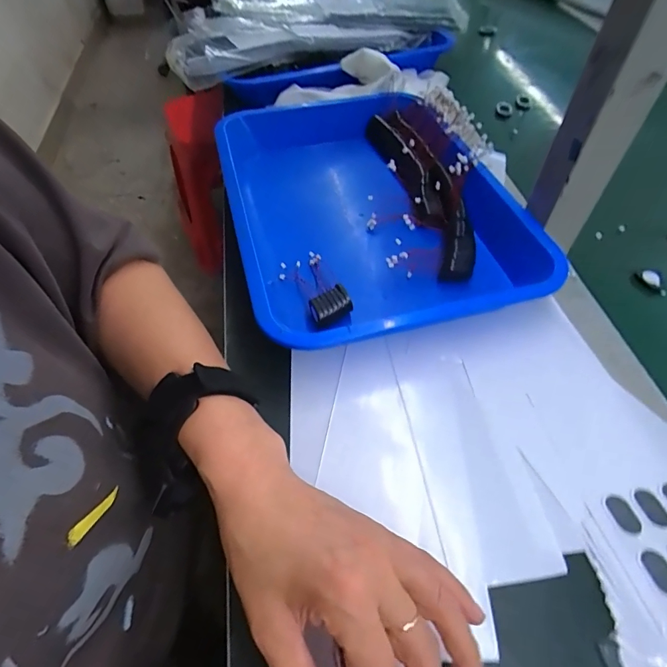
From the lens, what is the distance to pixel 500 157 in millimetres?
540

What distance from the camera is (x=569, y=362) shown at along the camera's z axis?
34.4 centimetres

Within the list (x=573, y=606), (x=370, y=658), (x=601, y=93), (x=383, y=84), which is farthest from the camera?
(x=383, y=84)

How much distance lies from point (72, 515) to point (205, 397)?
94 millimetres

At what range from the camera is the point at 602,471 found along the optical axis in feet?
0.97

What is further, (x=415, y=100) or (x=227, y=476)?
(x=415, y=100)

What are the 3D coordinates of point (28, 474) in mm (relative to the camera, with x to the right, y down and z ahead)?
(-152, 70, 210)

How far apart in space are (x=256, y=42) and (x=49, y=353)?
52.4 cm

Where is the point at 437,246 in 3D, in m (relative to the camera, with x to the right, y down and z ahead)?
(0.099, -0.083, 0.402)

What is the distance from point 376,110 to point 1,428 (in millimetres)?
525

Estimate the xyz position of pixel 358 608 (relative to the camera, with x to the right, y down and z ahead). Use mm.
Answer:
(11, 120, 184)

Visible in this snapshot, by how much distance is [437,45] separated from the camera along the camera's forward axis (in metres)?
0.63

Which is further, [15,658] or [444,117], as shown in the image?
[444,117]

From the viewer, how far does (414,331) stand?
14.50 inches

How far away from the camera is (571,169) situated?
347 mm

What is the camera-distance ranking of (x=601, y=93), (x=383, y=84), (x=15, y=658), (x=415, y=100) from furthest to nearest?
1. (x=383, y=84)
2. (x=415, y=100)
3. (x=601, y=93)
4. (x=15, y=658)

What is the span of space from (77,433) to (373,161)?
449 millimetres

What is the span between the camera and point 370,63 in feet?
1.82

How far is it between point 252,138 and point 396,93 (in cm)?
18.6

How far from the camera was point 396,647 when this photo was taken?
0.19m

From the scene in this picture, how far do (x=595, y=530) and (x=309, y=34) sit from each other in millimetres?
669

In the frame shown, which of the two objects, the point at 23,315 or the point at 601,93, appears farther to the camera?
the point at 601,93

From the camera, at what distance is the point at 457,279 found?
1.295 feet
